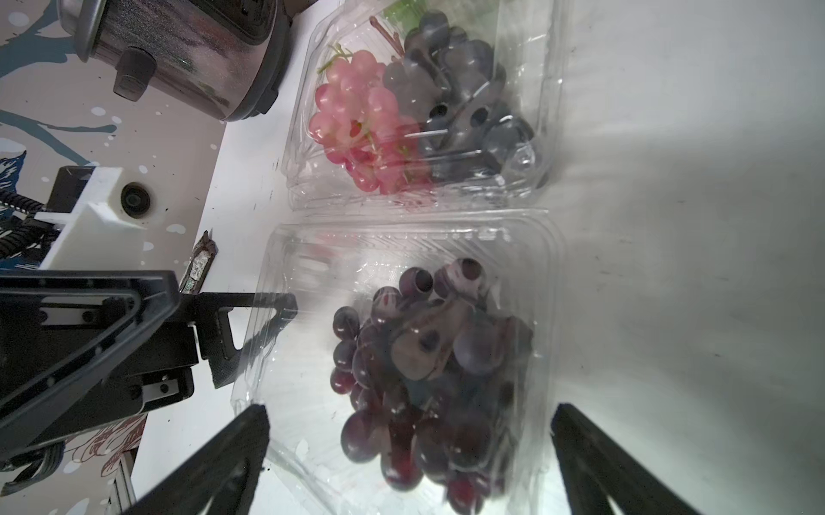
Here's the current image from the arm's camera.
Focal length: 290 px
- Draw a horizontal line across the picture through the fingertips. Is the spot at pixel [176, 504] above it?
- no
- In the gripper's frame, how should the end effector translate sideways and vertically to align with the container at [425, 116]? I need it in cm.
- right: 0.7 centimetres and up: 8.0 centimetres
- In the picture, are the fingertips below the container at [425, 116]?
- yes
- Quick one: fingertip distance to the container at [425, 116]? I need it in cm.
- 13.7 centimetres
